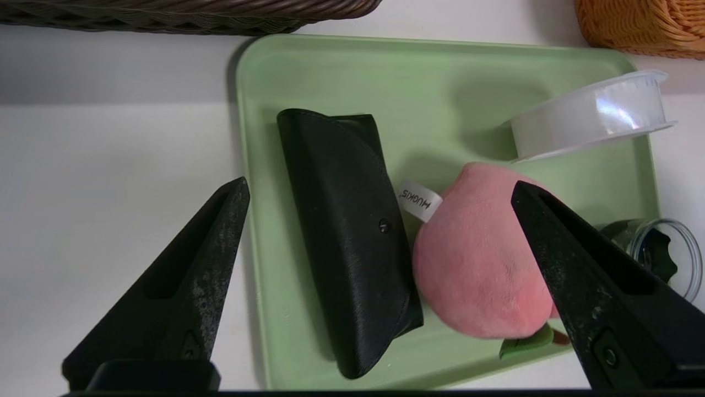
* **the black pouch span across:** 0.067 m.
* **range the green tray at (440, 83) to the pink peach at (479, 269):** 0.166 m.
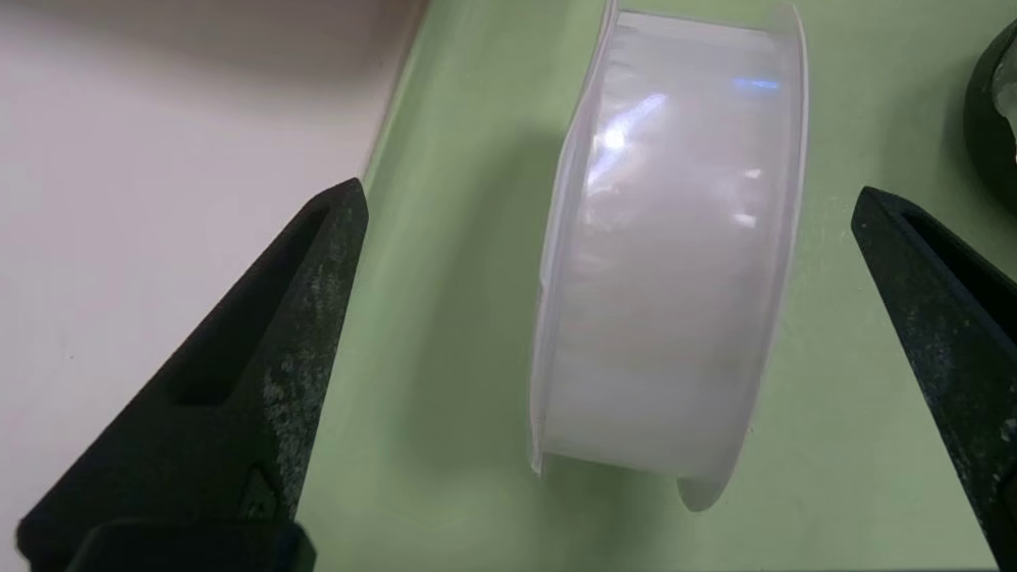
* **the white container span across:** 0.037 m.
